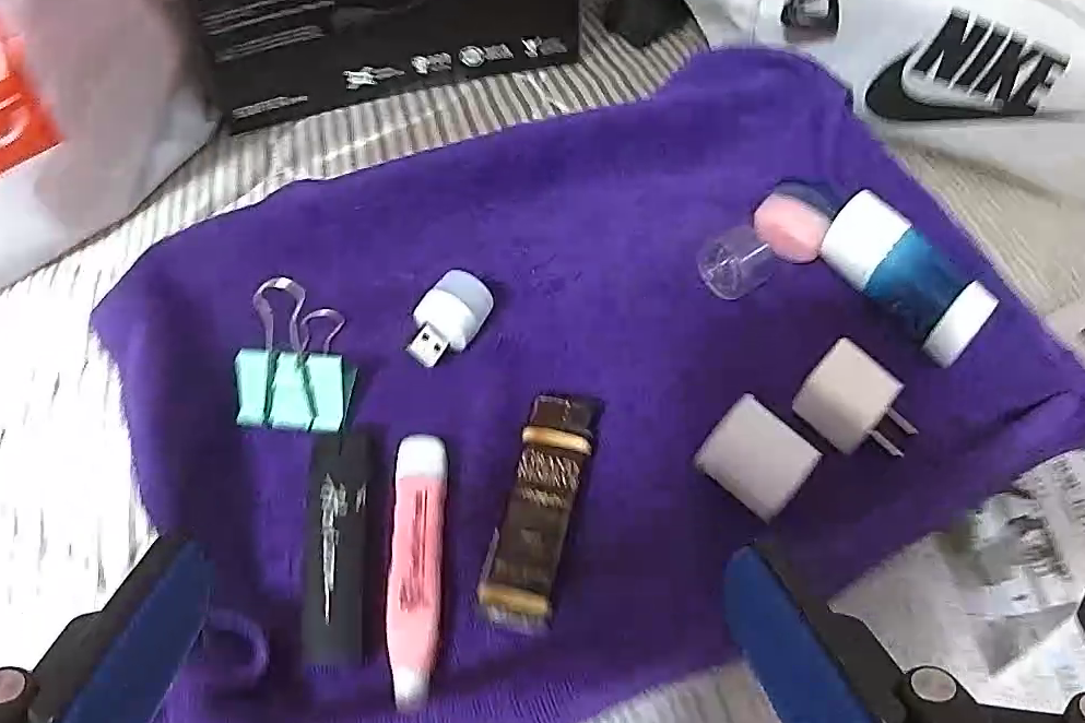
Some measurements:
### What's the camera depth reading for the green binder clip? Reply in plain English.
Somewhere near 0.233 metres.

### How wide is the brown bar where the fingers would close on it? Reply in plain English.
roughly 0.022 metres

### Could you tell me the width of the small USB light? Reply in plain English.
0.024 metres

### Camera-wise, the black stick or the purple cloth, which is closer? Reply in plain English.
The black stick.

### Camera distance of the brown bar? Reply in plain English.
The brown bar sits about 0.205 metres away.

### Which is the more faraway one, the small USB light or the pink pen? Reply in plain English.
The farther one is the small USB light.

